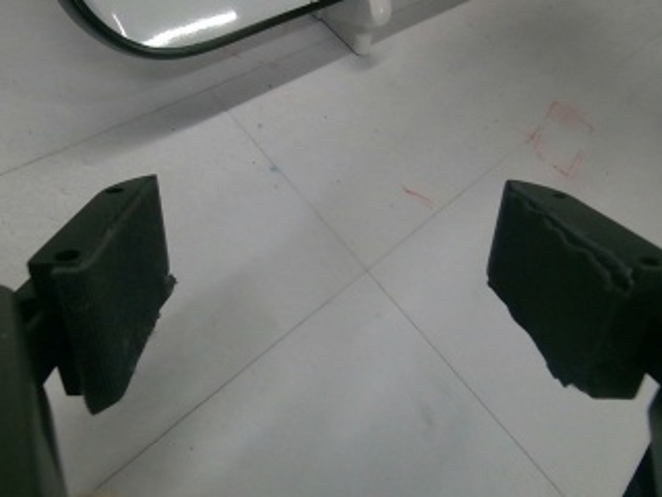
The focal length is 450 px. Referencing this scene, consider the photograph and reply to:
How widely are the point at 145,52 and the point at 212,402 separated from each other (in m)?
0.107

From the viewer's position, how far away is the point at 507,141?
0.212 metres

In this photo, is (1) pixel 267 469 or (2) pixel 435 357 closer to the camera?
(1) pixel 267 469

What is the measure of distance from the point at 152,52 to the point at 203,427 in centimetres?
11.3

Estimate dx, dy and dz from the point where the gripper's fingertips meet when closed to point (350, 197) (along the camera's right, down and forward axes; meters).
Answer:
(0.009, -0.015, 0.062)

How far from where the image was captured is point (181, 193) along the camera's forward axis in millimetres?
149

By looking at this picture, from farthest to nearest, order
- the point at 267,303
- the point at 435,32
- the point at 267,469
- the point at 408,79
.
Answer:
the point at 435,32 → the point at 408,79 → the point at 267,303 → the point at 267,469

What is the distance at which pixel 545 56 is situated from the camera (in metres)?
0.254

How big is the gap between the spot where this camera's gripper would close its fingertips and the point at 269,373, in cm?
5.1

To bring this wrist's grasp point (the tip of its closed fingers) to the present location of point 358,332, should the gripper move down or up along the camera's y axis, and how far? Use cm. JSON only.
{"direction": "down", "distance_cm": 3.2}

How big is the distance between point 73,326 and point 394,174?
136 mm

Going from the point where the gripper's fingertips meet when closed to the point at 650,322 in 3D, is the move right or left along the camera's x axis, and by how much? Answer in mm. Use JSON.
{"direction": "right", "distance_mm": 53}

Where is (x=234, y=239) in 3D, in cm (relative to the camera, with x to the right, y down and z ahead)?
(-3.2, -0.3, 14.8)

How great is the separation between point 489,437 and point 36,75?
197 mm

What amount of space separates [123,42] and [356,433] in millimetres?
135

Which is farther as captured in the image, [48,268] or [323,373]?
[323,373]

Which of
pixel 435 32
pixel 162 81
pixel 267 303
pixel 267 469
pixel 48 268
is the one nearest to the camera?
pixel 48 268

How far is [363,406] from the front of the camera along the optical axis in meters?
0.137

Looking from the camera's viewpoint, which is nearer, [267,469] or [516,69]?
[267,469]

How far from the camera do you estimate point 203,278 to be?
0.456 feet

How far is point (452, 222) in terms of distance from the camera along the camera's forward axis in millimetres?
180

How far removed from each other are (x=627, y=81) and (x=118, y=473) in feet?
1.033

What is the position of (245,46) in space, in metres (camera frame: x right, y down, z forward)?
(-0.037, -0.086, 0.188)

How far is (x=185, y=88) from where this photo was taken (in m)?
0.169

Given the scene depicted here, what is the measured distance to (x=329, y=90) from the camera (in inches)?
7.55

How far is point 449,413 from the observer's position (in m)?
0.145

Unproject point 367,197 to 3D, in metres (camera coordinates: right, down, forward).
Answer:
(0.013, -0.019, 0.173)
